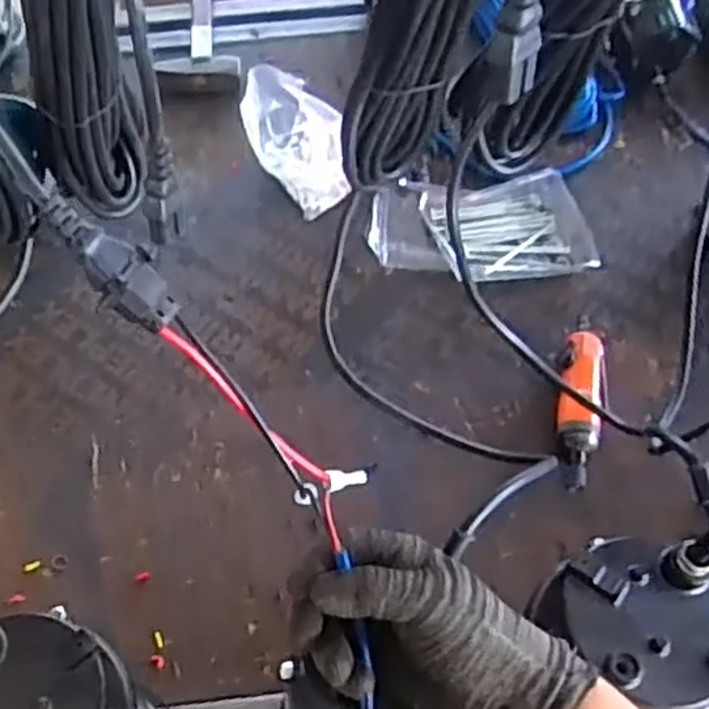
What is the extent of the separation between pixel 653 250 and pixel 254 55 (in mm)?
599

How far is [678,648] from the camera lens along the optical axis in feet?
1.70

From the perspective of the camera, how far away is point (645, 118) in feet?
3.93

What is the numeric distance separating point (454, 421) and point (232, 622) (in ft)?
1.06

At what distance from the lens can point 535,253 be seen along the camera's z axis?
101.8 centimetres

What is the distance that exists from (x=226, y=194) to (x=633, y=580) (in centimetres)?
73.5

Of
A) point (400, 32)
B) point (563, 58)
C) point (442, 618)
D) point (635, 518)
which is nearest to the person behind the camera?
point (442, 618)

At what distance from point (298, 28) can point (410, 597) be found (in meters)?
0.99

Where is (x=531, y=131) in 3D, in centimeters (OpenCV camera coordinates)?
(12.0, -15.3, 62.0)

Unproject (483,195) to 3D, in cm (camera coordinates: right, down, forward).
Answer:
(14.9, -18.7, 105.9)

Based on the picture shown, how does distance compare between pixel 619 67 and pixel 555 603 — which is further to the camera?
pixel 619 67

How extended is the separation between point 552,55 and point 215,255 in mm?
544

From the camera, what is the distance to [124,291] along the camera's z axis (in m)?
0.39

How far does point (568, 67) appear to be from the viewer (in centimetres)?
58.9

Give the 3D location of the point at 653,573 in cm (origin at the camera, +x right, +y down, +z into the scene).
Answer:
(19.0, 14.4, 55.2)

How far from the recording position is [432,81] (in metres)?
0.56

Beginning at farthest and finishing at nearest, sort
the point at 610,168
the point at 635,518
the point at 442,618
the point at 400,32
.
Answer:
the point at 610,168 → the point at 635,518 → the point at 400,32 → the point at 442,618

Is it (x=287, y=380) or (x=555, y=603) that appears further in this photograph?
(x=287, y=380)

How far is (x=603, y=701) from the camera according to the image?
1.428 feet

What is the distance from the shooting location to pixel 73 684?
477 millimetres

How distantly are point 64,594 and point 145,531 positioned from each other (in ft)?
0.32

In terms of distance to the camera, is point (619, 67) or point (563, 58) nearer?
point (563, 58)

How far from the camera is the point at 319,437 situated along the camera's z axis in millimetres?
901
